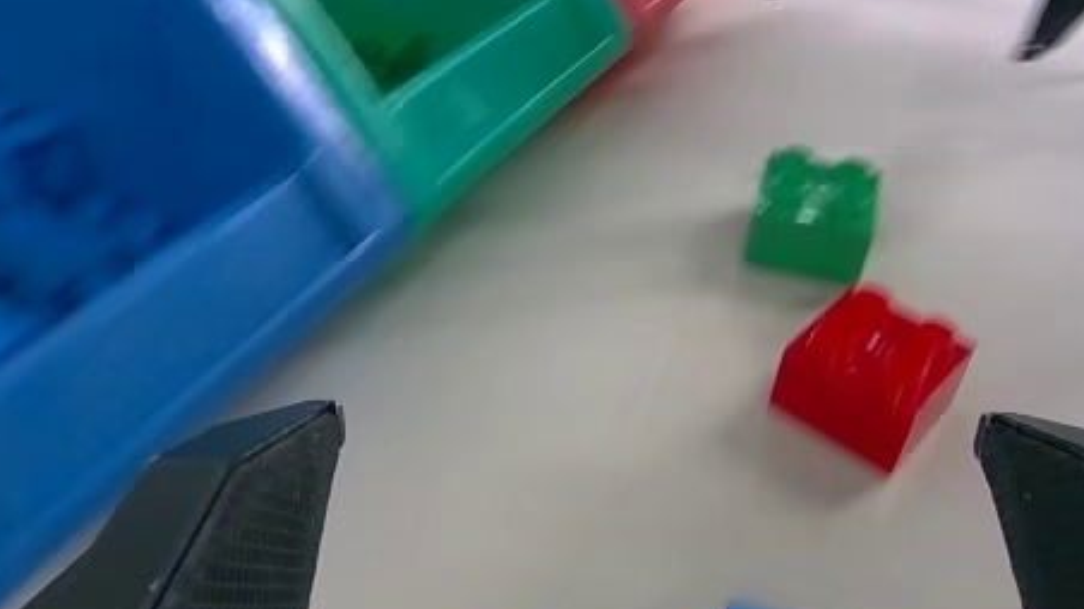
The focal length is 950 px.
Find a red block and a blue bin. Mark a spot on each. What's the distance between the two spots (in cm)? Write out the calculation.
Red block: pixel (869, 375), depth ≈ 21.1 cm
Blue bin: pixel (101, 190), depth ≈ 24.4 cm
Offset across the image ≈ 19.5 cm
Depth offset = 24.4 − 21.1 = 3.3 cm
Straight-line distance = √(offset across the image² + depth offset²) = √(19.5² + 3.3²) = 19.8 cm
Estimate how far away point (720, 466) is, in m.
0.21
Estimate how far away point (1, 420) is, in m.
0.15
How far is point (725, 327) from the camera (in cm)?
24.8
